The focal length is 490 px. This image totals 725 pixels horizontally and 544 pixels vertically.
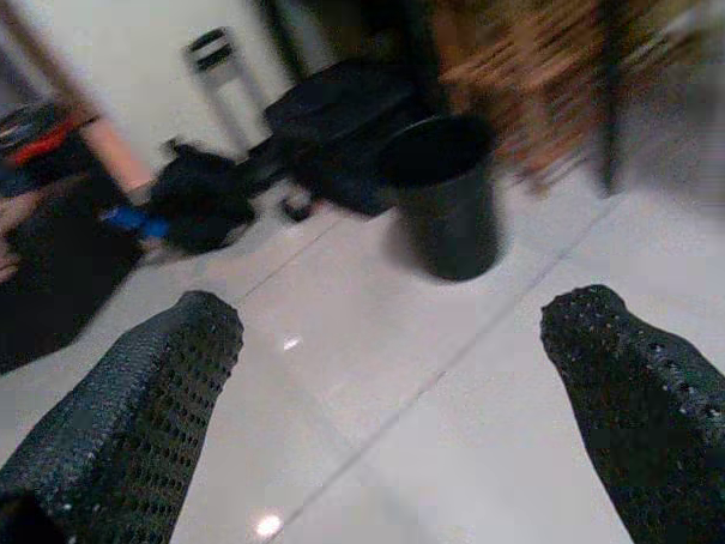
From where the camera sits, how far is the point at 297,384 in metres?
0.93

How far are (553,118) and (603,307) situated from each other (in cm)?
113.7

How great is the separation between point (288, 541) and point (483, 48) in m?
1.02

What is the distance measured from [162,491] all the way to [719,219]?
1.02 metres

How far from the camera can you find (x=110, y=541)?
0.06 metres

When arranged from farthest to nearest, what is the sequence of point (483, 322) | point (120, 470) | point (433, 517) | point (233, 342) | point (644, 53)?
1. point (644, 53)
2. point (483, 322)
3. point (433, 517)
4. point (233, 342)
5. point (120, 470)

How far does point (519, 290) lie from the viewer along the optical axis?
2.936 feet

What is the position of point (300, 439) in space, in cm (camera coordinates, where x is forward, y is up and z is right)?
(84.8, -29.1, -10.9)

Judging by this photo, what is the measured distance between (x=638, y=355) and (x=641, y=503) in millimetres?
23

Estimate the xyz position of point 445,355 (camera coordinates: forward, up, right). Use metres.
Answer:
(0.860, -0.147, 0.145)

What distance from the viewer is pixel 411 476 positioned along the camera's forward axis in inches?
29.15

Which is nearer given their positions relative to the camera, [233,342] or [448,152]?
[233,342]

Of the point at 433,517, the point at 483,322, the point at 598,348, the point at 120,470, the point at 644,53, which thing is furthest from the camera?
the point at 644,53

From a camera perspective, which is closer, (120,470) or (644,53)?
(120,470)

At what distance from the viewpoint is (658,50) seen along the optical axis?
47.61 inches

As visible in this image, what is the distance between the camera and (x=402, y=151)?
3.191 feet

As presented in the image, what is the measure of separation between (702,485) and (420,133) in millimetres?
957

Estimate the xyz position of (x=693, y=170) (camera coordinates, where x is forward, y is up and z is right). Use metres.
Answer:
(0.931, 0.194, 0.634)

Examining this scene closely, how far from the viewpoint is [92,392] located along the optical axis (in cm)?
6.5

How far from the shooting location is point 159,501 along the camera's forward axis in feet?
0.23

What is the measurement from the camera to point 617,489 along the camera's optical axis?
8.1 cm

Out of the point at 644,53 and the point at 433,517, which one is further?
the point at 644,53

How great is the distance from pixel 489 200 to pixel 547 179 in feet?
0.90
